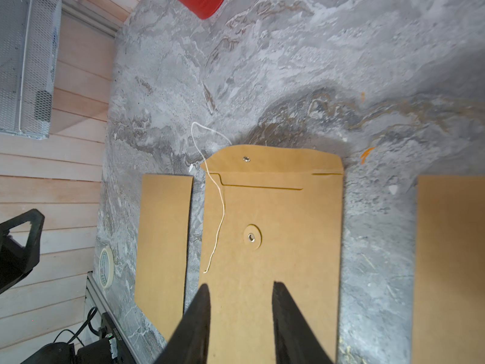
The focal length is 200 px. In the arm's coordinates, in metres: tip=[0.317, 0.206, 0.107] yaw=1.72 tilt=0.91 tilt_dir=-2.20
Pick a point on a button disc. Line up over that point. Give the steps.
Button disc: at (252, 236)
Going straight down, the gripper lands at: (323, 259)
Offset right in the picture ≈ -0.075 m
Offset up in the picture ≈ 0.010 m
Picture right, in the arm's axes = (cos(yaw), sin(yaw)) = (cos(1.72), sin(1.72)) = (-0.149, 0.989)
Picture up, in the arm's axes = (-sin(yaw), cos(yaw)) = (-0.989, -0.149)
Move = offset right · picture right + offset up · picture up = -0.075 · (-0.149, 0.989) + 0.010 · (-0.989, -0.149) = (0.001, -0.076) m
New position = tip + move = (0.317, 0.206) + (0.001, -0.076) = (0.318, 0.130) m
Distance to move = √(0.001² + (-0.076)²) = 0.076 m
Already lined up (within 0.02 m)? 0.076 ≥ 0.02, so no
